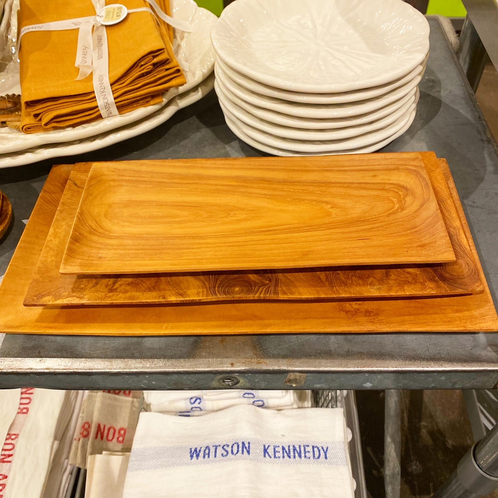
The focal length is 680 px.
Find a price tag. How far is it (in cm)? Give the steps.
Location: (112, 14)
Opposite edges: (98, 19), (127, 9)
Size in the image = √((127 − 98)² + (19 − 9)²) = 31 px
True size ≈ 3.6 cm
Distance from the camera = focal length × true size ÷ size in the image = 680 × 3.6 ÷ 31 = 79.0 cm
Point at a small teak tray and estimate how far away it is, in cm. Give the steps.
Location: (257, 215)
Opposite edges: (74, 221), (436, 209)
Size in the image = √((436 − 74)² + (221 − 209)²) = 362 px
True size ≈ 33.4 cm
Distance from the camera = focal length × true size ÷ size in the image = 680 × 33.4 ÷ 362 = 62.7 cm
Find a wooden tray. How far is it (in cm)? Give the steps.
Location: (250, 280)
Opposite edges: (34, 276), (473, 266)
Size in the image = √((473 − 34)² + (276 − 266)²) = 439 px
True size ≈ 40.4 cm
Distance from the camera = focal length × true size ÷ size in the image = 680 × 40.4 ÷ 439 = 62.6 cm
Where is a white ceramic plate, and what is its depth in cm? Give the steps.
Location: (317, 96)
Opposite edges: (216, 63), (422, 73)
Size in the image = √((422 − 216)² + (73 − 63)²) = 206 px
True size ≈ 20.5 cm
Distance from the camera = focal length × true size ÷ size in the image = 680 × 20.5 ÷ 206 = 67.7 cm
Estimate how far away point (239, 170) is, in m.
0.671
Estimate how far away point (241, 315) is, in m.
0.634
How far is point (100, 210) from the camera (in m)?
0.638
